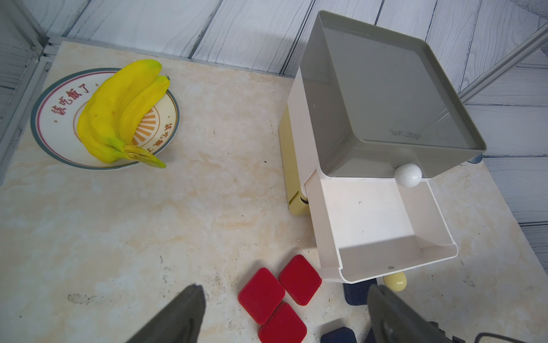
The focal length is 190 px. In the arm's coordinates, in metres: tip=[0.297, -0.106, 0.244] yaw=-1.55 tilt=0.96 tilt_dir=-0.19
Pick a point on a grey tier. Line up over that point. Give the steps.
Grey tier: pixel (386, 97)
Where the gripper would land: (237, 286)
Error right in the image ≈ 0.140 m
Error up in the image ≈ 0.191 m
Image right, in the arm's axes = (cos(yaw), sin(yaw)) = (cos(-1.55), sin(-1.55)) = (0.021, -1.000)
Image up, in the arm's axes = (-sin(yaw), cos(yaw)) = (1.000, 0.021)
Move = error right · image right + error up · image up = 0.140 · (0.021, -1.000) + 0.191 · (1.000, 0.021) = (0.194, -0.136) m
Target = tip + move = (0.297, -0.106) + (0.194, -0.136) = (0.491, -0.242) m
Length of the move = √(0.194² + (-0.136)²) = 0.237 m
Already lined up (within 0.02 m)? 0.237 ≥ 0.02, so no
